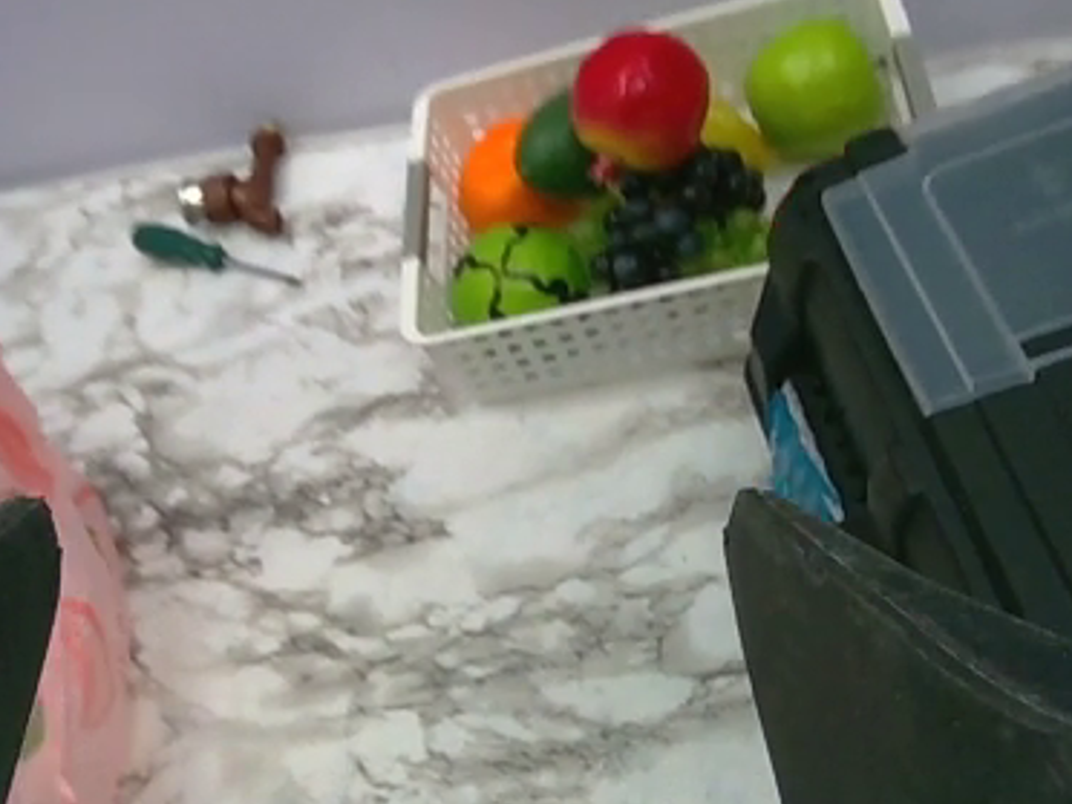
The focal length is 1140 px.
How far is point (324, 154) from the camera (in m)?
0.882
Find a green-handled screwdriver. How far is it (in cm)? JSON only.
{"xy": [157, 243], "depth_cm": 86.4}
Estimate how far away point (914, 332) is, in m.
0.378
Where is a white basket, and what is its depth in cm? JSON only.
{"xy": [695, 318], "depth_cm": 60.5}
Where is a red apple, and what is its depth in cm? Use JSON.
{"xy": [644, 85], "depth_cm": 58.0}
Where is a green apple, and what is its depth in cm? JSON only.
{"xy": [811, 87], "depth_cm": 63.9}
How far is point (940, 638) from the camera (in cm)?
9.1
